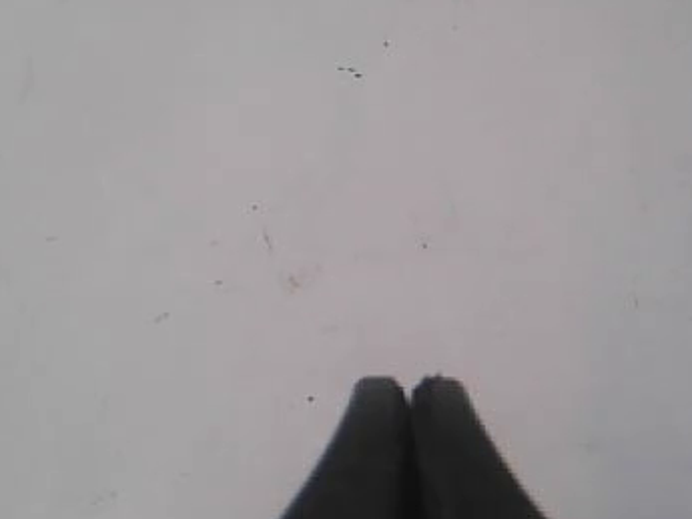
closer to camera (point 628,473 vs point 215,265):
point 628,473
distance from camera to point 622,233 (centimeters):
28
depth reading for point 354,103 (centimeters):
31
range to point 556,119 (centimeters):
30
